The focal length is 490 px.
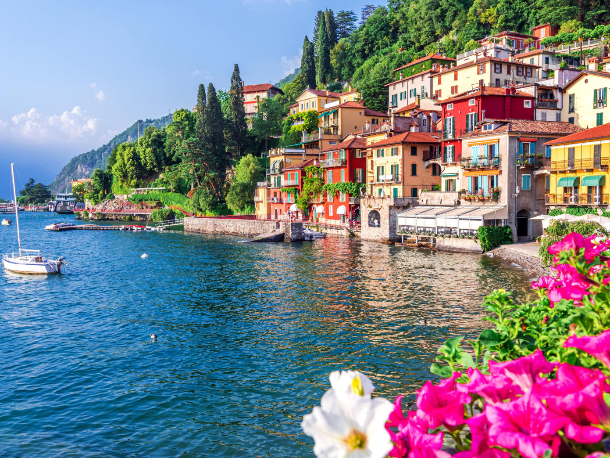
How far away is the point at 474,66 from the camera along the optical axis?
60115mm

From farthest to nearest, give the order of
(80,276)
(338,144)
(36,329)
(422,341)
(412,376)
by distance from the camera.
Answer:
(338,144) > (80,276) > (36,329) > (422,341) > (412,376)

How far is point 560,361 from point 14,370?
63.4ft

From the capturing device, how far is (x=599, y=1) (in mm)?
73818

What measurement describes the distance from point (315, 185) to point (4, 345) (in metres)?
47.0

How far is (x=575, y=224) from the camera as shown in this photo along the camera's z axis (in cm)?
3054

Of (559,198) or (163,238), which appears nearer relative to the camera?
(559,198)

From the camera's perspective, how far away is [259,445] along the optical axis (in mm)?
11676

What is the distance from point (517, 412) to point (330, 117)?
75365 mm

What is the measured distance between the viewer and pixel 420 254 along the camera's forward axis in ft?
138

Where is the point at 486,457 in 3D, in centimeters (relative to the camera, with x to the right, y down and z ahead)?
(73, 92, 203)

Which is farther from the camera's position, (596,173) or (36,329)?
(596,173)

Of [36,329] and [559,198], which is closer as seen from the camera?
[36,329]

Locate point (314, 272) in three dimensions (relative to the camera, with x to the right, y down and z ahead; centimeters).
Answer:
(62, 307, 3491)

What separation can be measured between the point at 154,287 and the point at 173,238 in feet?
112

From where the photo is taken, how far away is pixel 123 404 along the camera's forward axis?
14214 millimetres

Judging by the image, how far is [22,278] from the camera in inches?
1461

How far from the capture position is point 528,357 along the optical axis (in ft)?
7.67

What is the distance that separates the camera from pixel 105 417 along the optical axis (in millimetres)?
13432

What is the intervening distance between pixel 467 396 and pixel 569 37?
81.6 m

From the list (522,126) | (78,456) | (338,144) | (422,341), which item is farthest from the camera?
(338,144)

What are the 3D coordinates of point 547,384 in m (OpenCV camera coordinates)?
(0.96, 0.62, 2.01)

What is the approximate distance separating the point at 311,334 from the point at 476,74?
5039 cm
